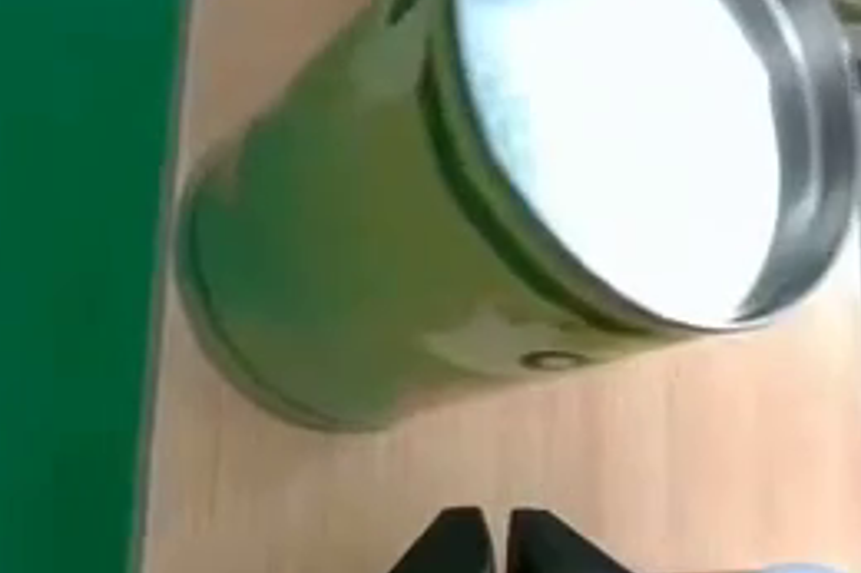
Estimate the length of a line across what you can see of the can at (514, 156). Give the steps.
Physical size ≈ 6.0 cm
Edge pixels: (364, 6), (694, 336)
Size in pixels = √((694 - 364)² + (336 - 6)²) = 467 px
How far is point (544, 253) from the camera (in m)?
0.125
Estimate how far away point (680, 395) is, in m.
0.261
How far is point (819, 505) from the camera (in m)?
0.277
